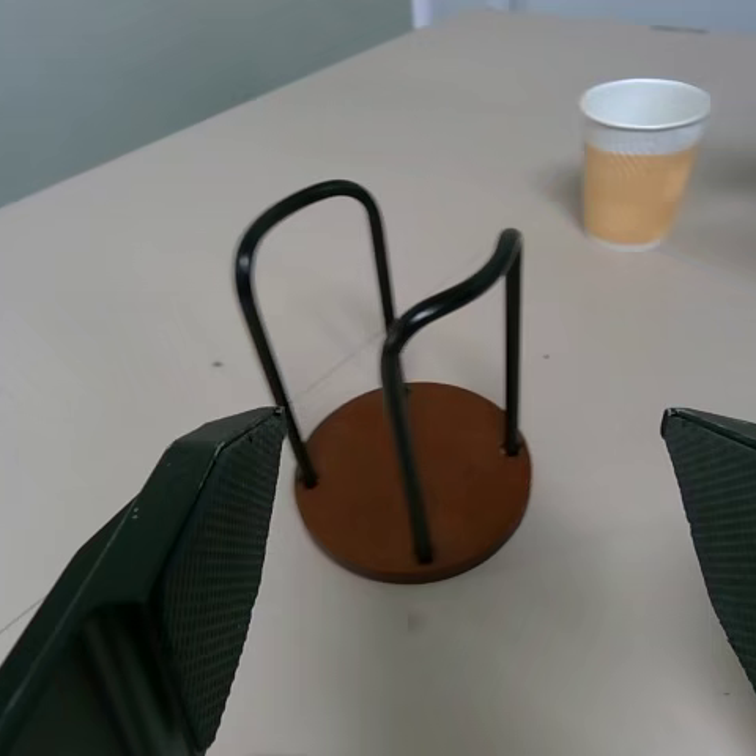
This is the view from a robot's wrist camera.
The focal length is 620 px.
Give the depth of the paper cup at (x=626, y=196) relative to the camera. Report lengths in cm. 36.1cm
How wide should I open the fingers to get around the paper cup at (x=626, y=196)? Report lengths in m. 0.060m
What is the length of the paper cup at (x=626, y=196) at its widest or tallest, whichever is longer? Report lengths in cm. 10.3cm
